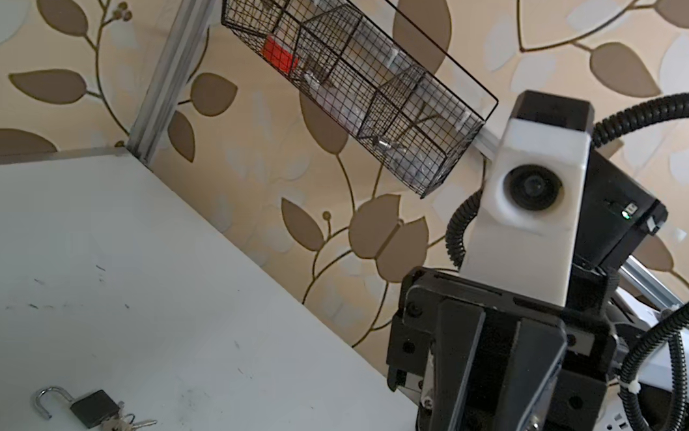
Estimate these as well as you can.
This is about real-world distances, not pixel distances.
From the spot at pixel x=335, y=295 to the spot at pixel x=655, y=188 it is 578 mm.
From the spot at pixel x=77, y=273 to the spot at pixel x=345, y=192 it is 400 mm.
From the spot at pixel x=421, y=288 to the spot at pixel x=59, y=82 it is 734 mm.
